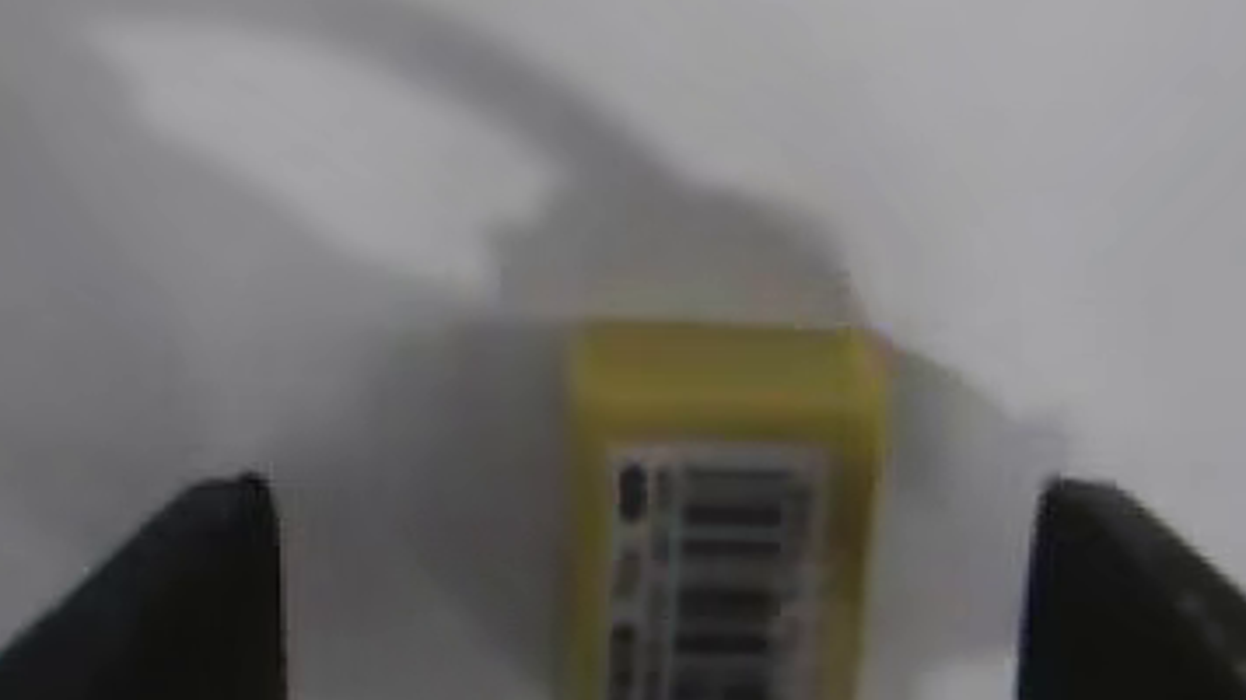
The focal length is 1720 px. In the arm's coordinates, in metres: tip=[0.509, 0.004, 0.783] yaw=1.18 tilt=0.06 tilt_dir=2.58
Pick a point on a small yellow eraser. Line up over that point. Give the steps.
Small yellow eraser: at (715, 572)
Going straight down, the gripper lands at: (652, 652)
Error right in the image ≈ 0.005 m
Error up in the image ≈ 0.006 m
Image right, in the arm's axes = (cos(yaw), sin(yaw)) = (cos(1.18), sin(1.18)) = (0.381, 0.925)
Image up, in the arm's axes = (-sin(yaw), cos(yaw)) = (-0.925, 0.381)
Move = error right · image right + error up · image up = 0.005 · (0.381, 0.925) + 0.006 · (-0.925, 0.381) = (-0.004, 0.007) m
Goal = tip + move = (0.509, 0.004) + (-0.004, 0.007) = (0.505, 0.011) m
Distance to move = √((-0.004)² + 0.007²) = 0.008 m
Already lined up (within 0.02 m)? 0.008 < 0.02, so yes
